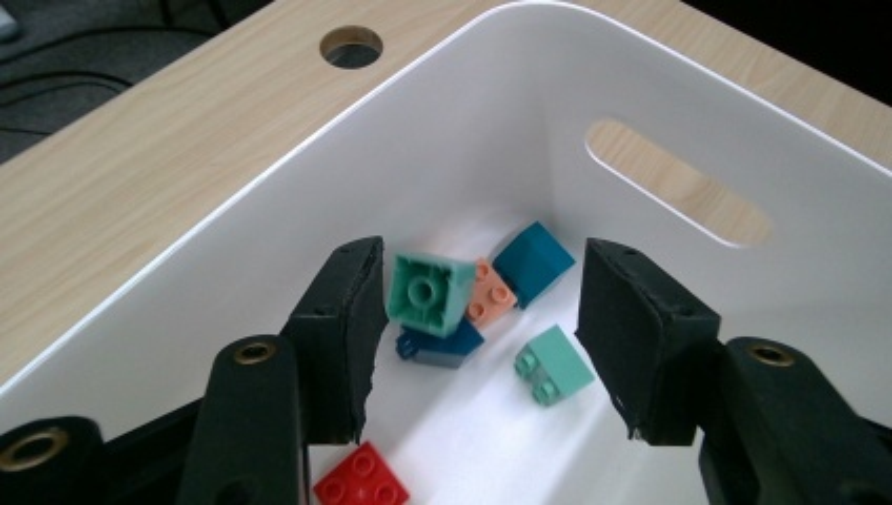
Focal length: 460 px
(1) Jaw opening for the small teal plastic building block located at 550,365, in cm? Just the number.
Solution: 2.7
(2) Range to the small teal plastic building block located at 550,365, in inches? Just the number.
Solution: 8.6
